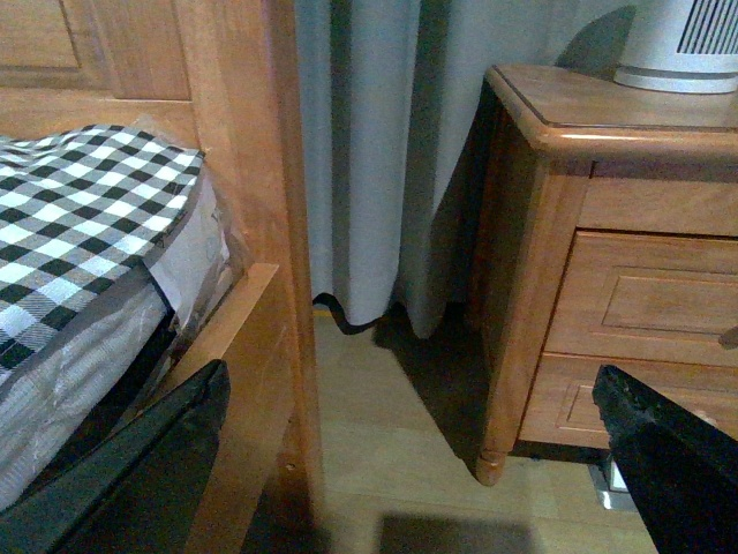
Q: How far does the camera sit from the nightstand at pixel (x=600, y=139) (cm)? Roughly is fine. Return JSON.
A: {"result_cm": 36}
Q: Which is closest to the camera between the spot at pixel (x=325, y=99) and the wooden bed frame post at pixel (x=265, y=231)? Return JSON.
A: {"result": "wooden bed frame post at pixel (x=265, y=231)"}
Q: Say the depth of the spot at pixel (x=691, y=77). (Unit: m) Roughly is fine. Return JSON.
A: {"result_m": 0.50}
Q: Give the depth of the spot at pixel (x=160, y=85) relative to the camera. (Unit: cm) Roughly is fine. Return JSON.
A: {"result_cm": 30}
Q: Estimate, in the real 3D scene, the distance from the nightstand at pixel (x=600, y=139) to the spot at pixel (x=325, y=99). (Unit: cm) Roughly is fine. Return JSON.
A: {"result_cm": 46}
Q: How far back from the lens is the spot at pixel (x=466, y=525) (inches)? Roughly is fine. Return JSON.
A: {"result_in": 23}
